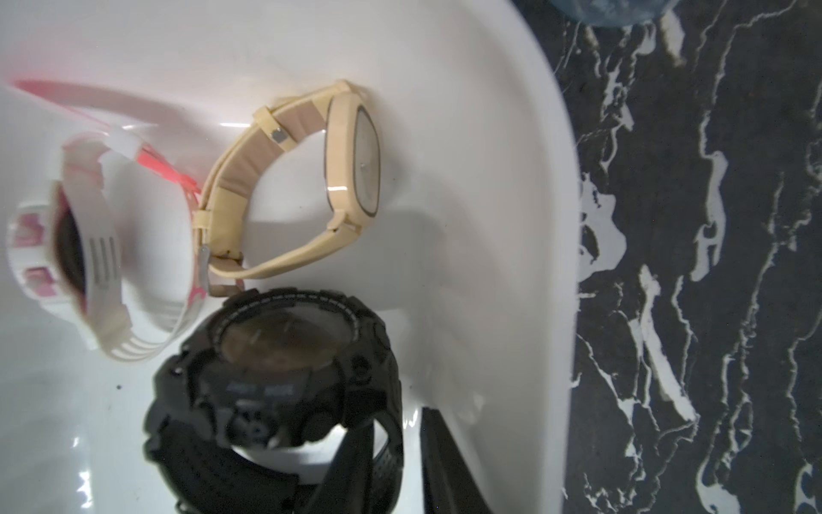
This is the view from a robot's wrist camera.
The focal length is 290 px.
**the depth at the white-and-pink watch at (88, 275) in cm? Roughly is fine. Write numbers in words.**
Nine centimetres.

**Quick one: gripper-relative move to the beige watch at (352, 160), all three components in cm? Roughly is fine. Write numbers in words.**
Two centimetres to the left, then eight centimetres up, then two centimetres forward.

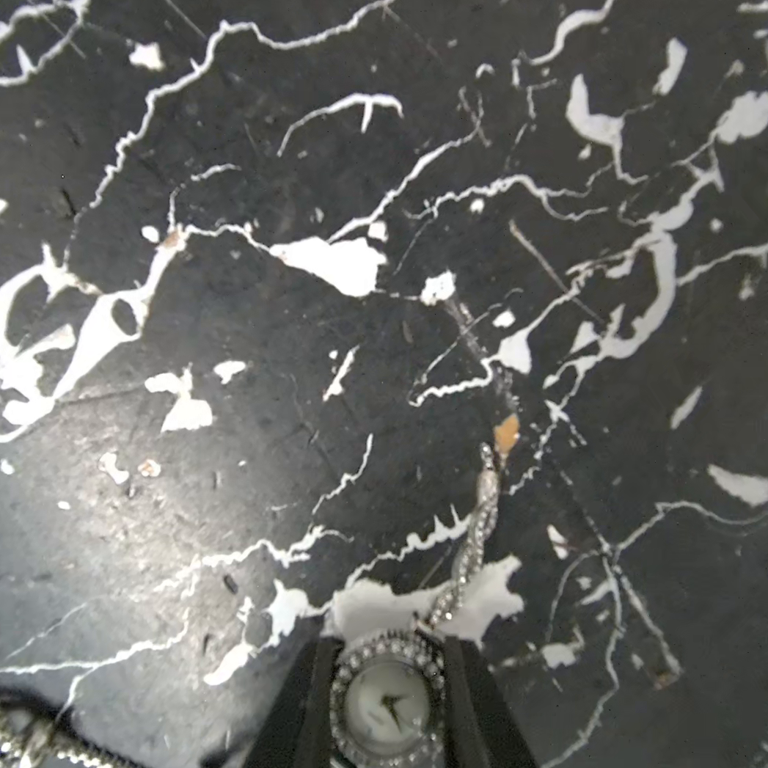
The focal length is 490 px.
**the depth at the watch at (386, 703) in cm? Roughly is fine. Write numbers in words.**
Nine centimetres.

